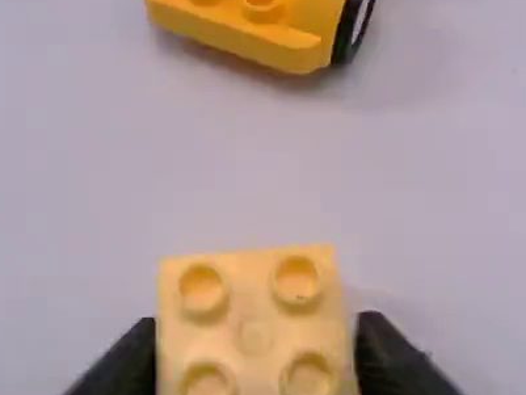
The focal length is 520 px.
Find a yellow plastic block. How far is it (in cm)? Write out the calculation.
Pixel: (259, 389)
Endpoints: (158, 355), (352, 355)
Apparent size = 352 − 158 = 194 px
Physical size ≈ 3.2 cm
Depth = focal length × physical size / apparent size = 520 × 3.2 / 194 = 8.6 cm
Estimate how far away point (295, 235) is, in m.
0.12
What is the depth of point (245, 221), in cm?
12.1
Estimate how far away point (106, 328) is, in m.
0.11
